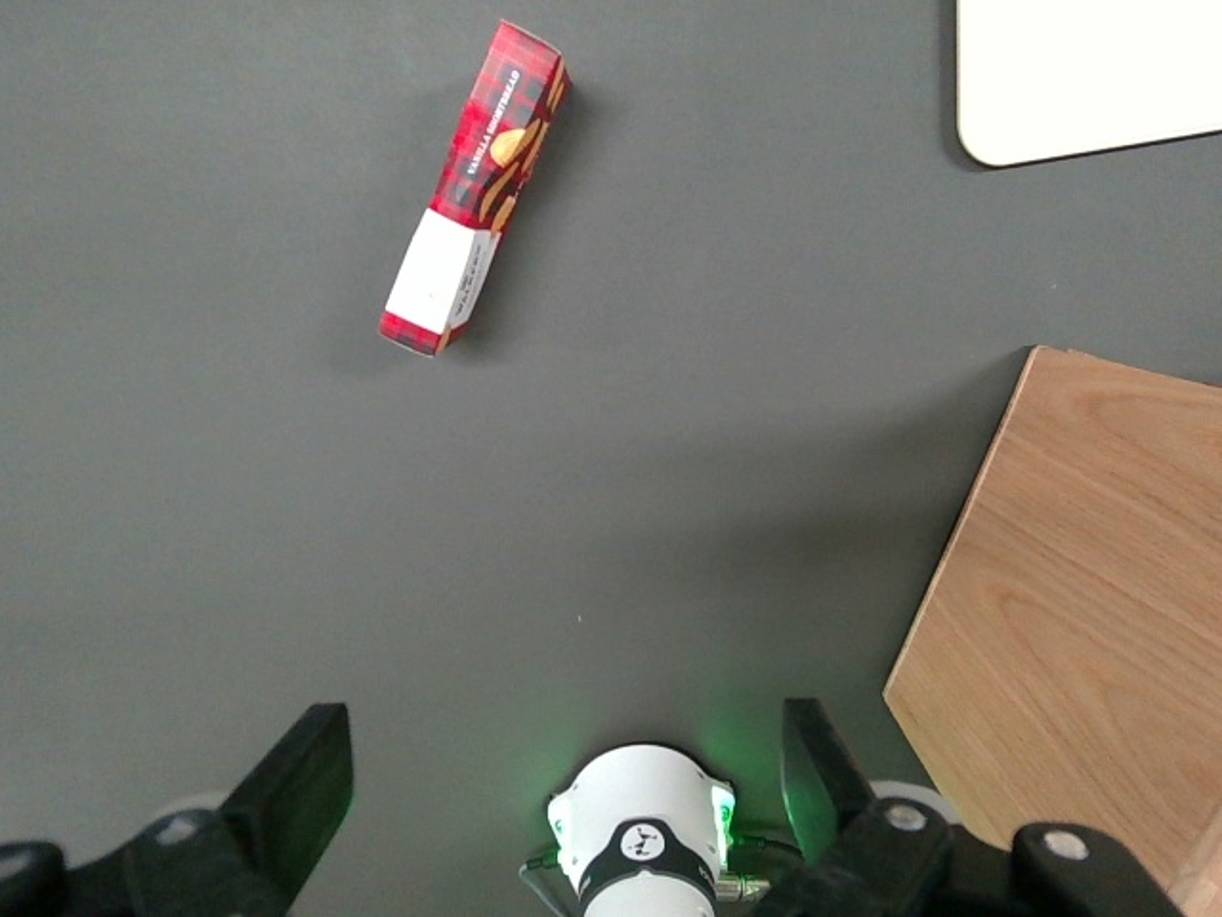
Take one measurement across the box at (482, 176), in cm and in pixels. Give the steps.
Actual size ≈ 21.0 cm
Opposite edges: (409, 348), (540, 41)
Apparent size = √((540 - 409)² + (348 - 41)²) = 334 px
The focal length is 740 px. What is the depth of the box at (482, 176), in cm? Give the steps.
Distance = focal length × actual size / apparent size = 740 × 21.0 / 334 = 46.5 cm
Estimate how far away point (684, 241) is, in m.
0.580
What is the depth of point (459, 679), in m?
0.703
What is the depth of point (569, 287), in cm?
58.9
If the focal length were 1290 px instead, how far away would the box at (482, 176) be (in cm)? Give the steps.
Distance = focal length × actual size / apparent size = 1290 × 21.0 / 334 = 81.1 cm
